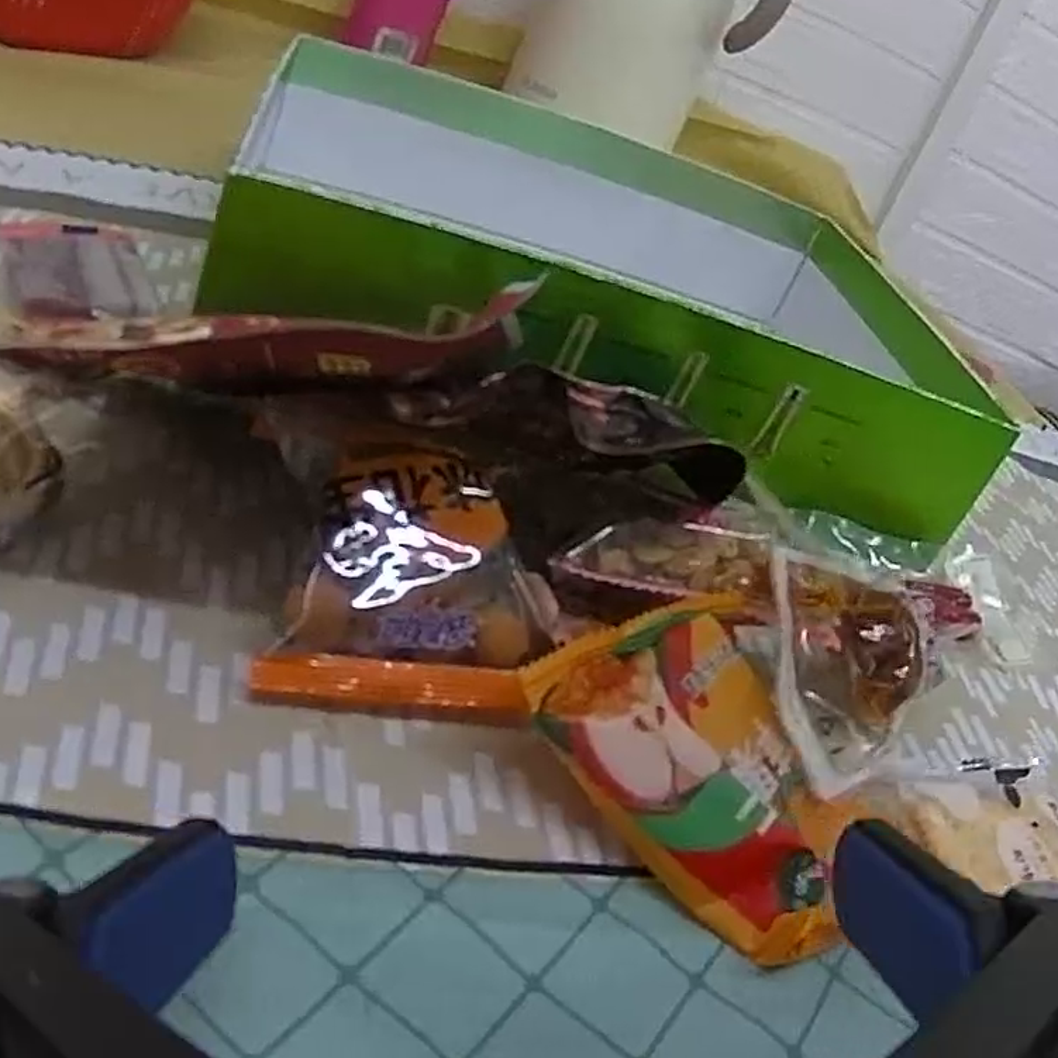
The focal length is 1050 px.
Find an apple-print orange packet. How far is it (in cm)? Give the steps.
Position in the image: (660, 719)
Edge pixels: (614, 627), (811, 954)
Size in the image = sqrt((811 - 614)^2 + (954 - 627)^2) = 382 px
Real size ≈ 8.5 cm
Depth = focal length * real size / size in the image = 1050 * 8.5 / 382 = 23.4 cm
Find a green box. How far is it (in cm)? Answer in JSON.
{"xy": [879, 413], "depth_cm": 33.6}
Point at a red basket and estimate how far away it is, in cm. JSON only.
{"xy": [120, 6], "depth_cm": 50.3}
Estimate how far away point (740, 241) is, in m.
0.510
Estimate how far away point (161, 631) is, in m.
0.221
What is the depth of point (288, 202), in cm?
26.7
